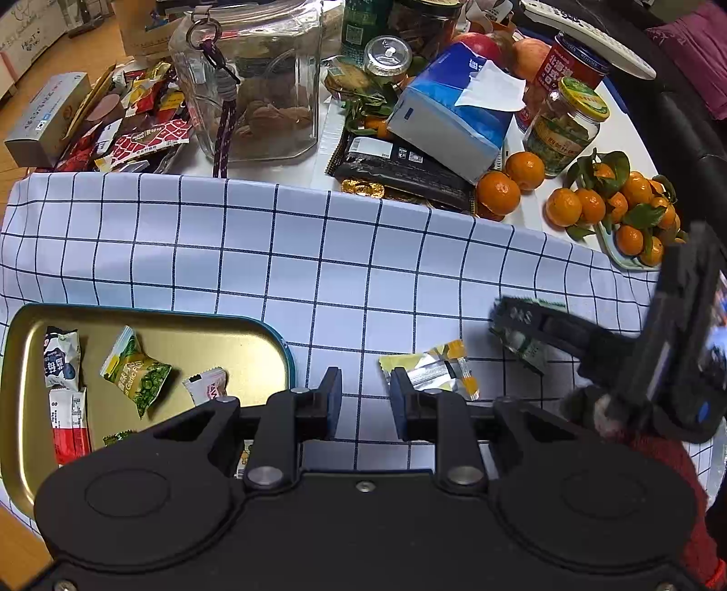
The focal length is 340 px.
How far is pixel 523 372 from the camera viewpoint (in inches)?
10.93

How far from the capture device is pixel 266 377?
0.25 m

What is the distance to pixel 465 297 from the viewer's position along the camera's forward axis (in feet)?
0.97

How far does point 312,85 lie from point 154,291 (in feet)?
0.73

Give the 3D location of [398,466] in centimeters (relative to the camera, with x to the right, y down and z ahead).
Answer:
(2.4, 13.2, 24.0)

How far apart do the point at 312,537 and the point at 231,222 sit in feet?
0.84

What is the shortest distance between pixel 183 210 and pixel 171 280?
0.06 m

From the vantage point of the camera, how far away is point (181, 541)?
1.50 inches

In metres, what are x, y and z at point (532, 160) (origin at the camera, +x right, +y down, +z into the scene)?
(0.164, -0.135, 0.290)

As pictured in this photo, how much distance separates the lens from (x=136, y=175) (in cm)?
22.7

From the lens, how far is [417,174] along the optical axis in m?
0.30

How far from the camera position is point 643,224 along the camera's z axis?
305mm

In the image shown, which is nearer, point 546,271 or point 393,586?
point 393,586

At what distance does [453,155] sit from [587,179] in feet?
0.59

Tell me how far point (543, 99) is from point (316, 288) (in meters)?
0.36

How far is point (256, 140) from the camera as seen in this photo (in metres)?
0.29

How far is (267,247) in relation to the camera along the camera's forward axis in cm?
26.8

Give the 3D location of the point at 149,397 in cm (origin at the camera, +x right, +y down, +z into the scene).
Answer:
(-16.8, 7.8, 21.3)

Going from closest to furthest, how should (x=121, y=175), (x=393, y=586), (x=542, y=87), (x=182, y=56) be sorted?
(x=393, y=586) → (x=182, y=56) → (x=121, y=175) → (x=542, y=87)

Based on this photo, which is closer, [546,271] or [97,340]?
[97,340]

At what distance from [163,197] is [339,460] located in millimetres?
256

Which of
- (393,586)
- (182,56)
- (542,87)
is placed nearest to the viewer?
(393,586)

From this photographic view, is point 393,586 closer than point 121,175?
Yes
